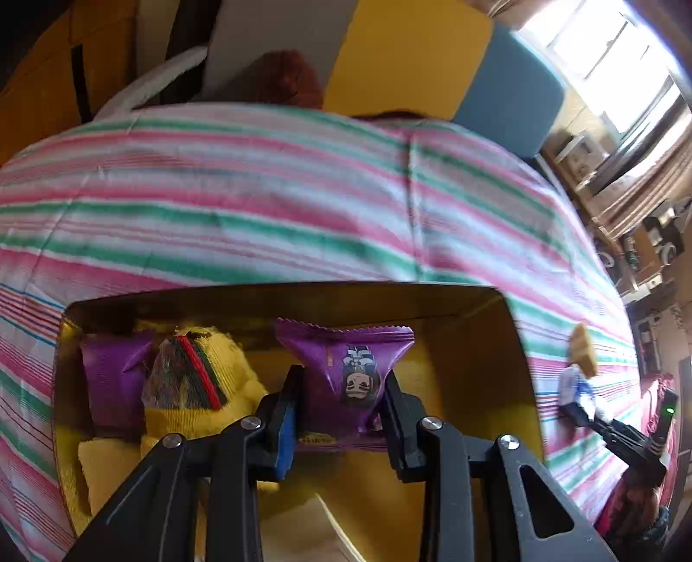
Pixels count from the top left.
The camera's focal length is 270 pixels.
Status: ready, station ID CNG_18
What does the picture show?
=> A black gripper holds a shiny packet over an open box on a table with a striped cloth, while another gripper works at the right.
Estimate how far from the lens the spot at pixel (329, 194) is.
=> Around 0.220 meters
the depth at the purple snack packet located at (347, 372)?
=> Around 0.091 meters
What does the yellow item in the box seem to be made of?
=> Knitted fabric
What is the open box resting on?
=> A striped tablecloth
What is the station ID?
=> The station ID is CNG_18.
